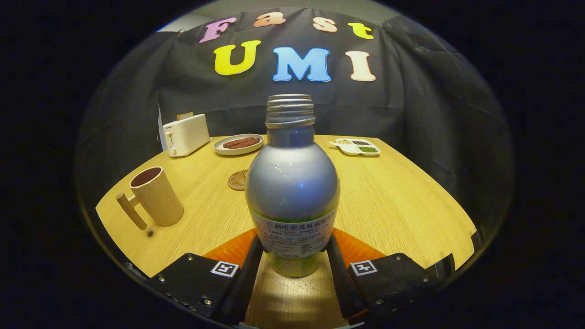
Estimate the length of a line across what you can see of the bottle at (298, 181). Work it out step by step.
True size ≈ 5.6 cm
Edges: (246, 199), (335, 170)
Size in pixels = √((335 - 246)² + (199 - 170)²) = 94 px
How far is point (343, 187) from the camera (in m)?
0.30
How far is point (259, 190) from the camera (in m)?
0.08
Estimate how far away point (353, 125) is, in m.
0.74
